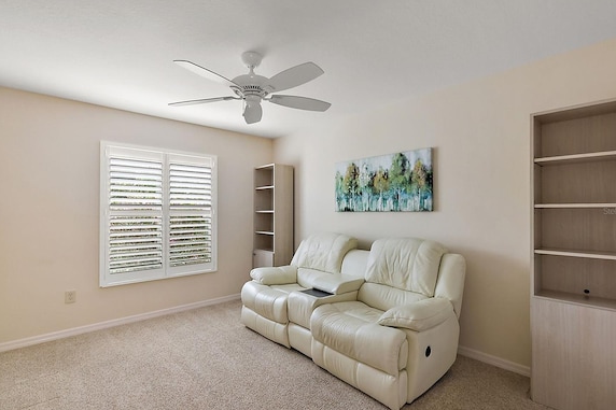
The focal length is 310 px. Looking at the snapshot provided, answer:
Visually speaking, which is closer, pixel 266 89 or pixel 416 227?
pixel 266 89

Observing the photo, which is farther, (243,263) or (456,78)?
(243,263)

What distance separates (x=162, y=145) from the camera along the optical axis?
13.0 ft

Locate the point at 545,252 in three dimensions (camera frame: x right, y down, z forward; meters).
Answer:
(1.62, 0.33, 2.20)

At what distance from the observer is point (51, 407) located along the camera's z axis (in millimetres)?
2055

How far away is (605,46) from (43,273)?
5197 mm

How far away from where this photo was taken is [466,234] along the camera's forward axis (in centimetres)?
297

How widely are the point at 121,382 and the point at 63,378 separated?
50cm

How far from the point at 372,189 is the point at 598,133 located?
75.7 inches

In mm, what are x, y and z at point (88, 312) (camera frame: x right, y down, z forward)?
(-2435, 1197, 3383)

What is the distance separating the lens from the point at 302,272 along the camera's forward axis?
3.68 m

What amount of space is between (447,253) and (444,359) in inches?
35.1

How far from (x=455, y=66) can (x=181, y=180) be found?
131 inches

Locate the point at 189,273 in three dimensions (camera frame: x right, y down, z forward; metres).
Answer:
(-1.60, 0.93, 4.15)

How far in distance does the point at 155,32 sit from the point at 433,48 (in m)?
1.97

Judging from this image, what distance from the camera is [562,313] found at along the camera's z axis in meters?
2.12

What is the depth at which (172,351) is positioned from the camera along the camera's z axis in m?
2.93

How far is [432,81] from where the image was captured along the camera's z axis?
296 centimetres

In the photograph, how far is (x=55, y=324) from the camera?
316 centimetres

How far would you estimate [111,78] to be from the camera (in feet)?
9.08

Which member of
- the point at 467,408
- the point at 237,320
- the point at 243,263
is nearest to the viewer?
the point at 467,408

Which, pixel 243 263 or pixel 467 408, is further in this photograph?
pixel 243 263

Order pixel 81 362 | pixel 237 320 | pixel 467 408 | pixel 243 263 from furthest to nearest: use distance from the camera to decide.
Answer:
pixel 243 263 > pixel 237 320 > pixel 81 362 > pixel 467 408
